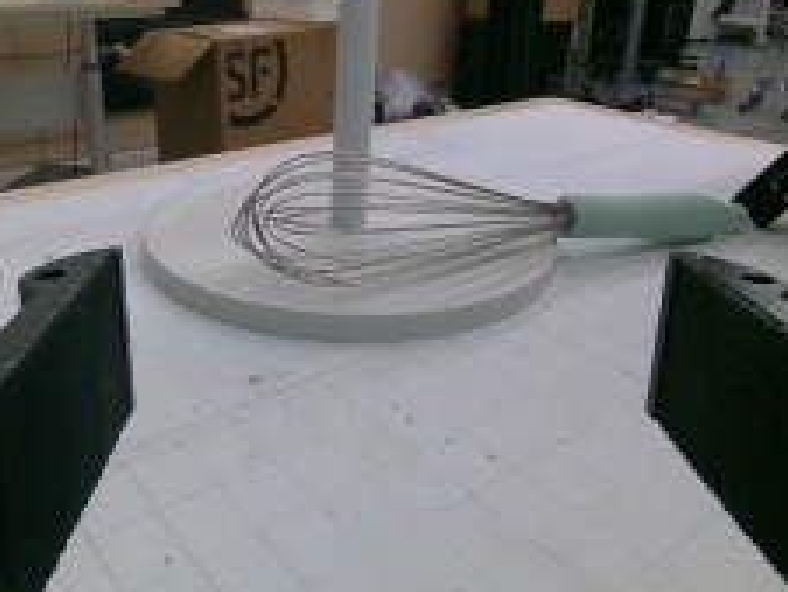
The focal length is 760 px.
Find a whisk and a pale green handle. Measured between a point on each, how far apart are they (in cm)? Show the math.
Whisk: pixel (351, 218), depth ≈ 39.0 cm
Pale green handle: pixel (681, 215), depth ≈ 39.9 cm
Offset in the image plane ≈ 17.4 cm
Depth offset = 39.9 - 39.0 = 0.9 cm
Straight-line distance = sqrt(offset in the image plane^2 + depth offset^2) = sqrt(17.4^2 + 0.9^2) = 17.4 cm
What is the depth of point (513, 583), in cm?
19.5
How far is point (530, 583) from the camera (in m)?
0.195
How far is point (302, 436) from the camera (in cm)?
25.0
